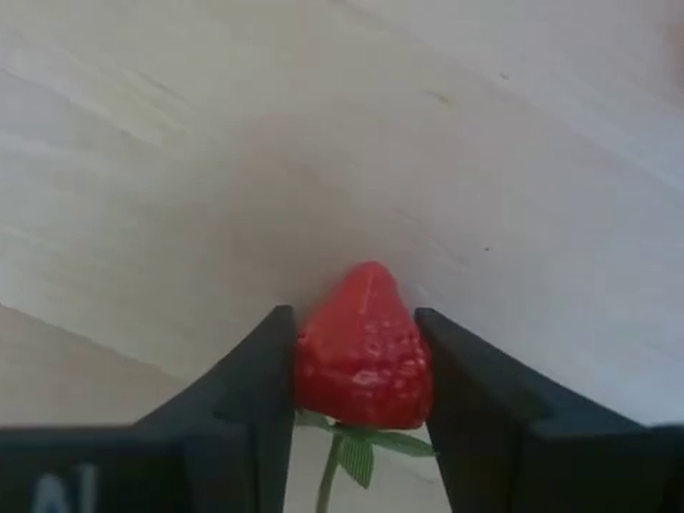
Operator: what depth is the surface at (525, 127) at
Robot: 108 millimetres.
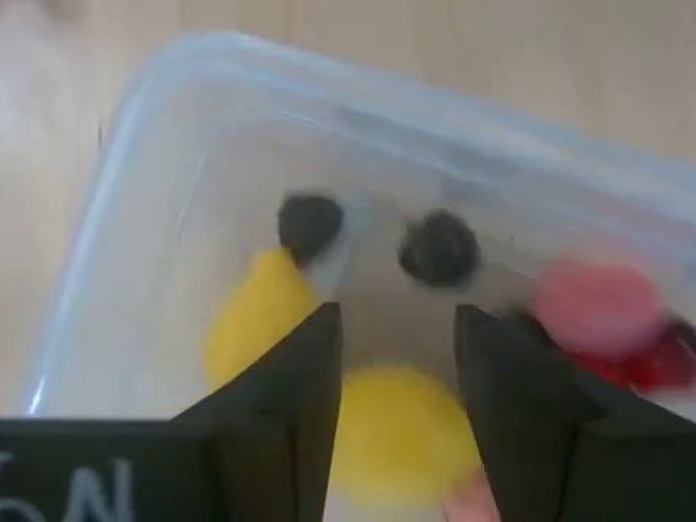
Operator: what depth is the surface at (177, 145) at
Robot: 188 millimetres.
